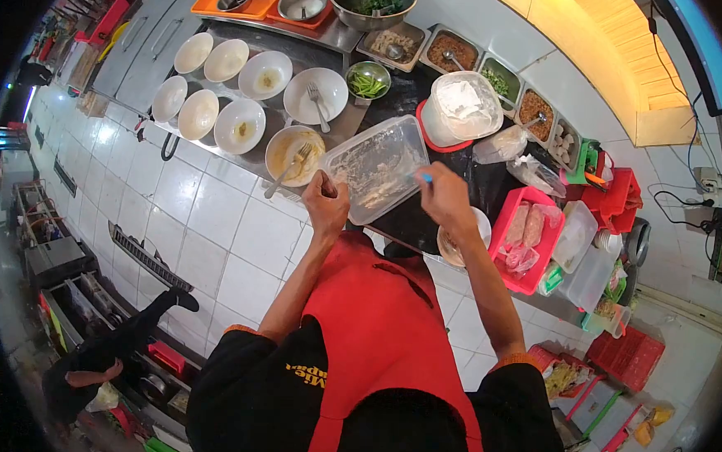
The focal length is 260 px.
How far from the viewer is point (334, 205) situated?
46.1 centimetres

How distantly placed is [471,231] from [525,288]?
448mm

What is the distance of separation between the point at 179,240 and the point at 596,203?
2.365m

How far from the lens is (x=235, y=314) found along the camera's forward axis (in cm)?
158.5

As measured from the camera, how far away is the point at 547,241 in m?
0.680

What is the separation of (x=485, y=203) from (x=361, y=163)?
0.413 meters

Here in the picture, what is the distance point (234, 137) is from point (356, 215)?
16.70 inches

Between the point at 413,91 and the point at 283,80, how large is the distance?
1.248 ft

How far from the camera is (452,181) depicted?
42.1 cm

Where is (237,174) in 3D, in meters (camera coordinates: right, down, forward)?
(-0.804, -0.333, 1.490)

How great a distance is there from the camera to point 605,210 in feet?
1.959

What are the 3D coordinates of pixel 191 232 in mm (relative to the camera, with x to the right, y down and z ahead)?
(-1208, 43, 1513)

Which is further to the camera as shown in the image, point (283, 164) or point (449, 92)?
point (283, 164)

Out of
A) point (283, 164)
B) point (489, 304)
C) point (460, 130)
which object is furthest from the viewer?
point (283, 164)

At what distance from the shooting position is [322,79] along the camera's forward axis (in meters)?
0.609

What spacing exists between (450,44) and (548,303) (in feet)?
3.337

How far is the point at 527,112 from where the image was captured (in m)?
0.592

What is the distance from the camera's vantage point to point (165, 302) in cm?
150.1

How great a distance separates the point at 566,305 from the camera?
0.794 m

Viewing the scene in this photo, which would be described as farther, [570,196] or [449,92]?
[570,196]

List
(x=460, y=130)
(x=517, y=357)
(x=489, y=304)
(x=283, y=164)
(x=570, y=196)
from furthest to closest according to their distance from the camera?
(x=570, y=196)
(x=283, y=164)
(x=460, y=130)
(x=489, y=304)
(x=517, y=357)

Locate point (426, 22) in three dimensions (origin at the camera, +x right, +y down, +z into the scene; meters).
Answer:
(0.187, -0.613, 0.562)
